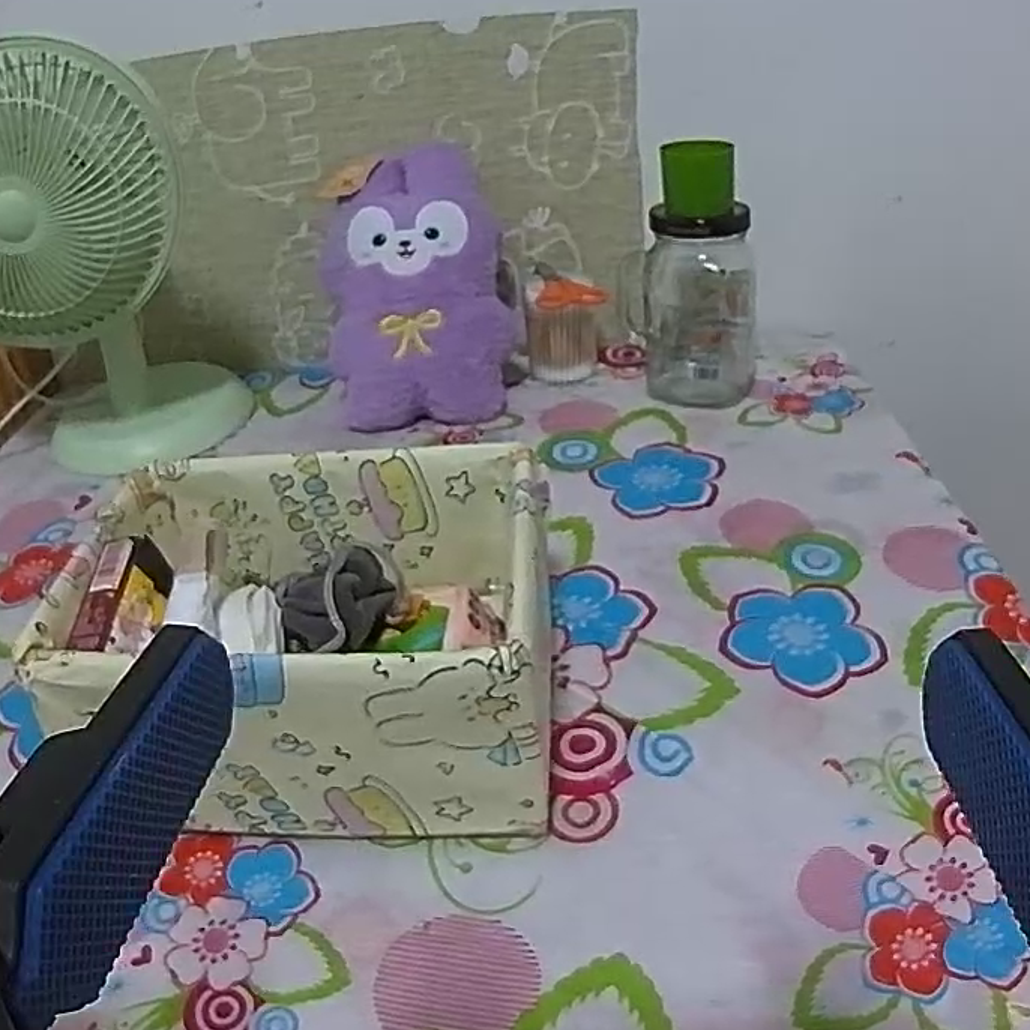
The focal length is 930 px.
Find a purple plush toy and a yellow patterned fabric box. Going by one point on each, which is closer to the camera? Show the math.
Purple plush toy: pixel (419, 292), depth ≈ 65.4 cm
Yellow patterned fabric box: pixel (374, 745), depth ≈ 29.8 cm
Depths: 29.8 < 65.4
Closer: yellow patterned fabric box
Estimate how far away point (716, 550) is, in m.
0.502
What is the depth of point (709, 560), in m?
0.493
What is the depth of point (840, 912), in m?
0.283
